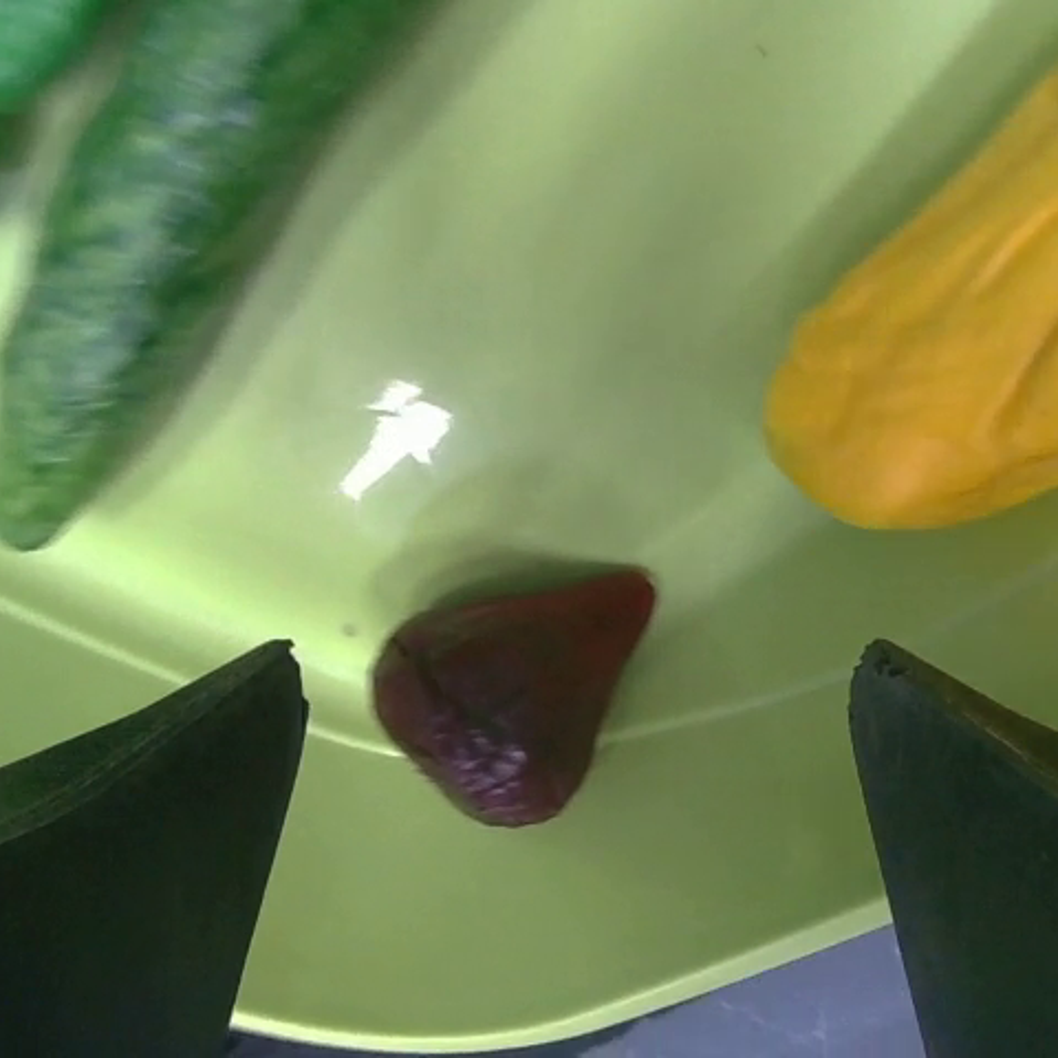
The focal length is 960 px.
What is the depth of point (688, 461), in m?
0.192
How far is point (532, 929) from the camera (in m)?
0.211
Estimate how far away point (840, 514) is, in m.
0.150
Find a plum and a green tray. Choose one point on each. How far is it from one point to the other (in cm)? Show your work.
Plum: at (512, 695), depth ≈ 18.8 cm
Green tray: at (534, 287), depth ≈ 16.7 cm
Gap in the image plane ≈ 7.5 cm
Depth gap = 18.8 − 16.7 = 2.1 cm
Straight-line distance = √(gap in the image plane² + depth gap²) = √(7.5² + 2.1²) = 7.8 cm
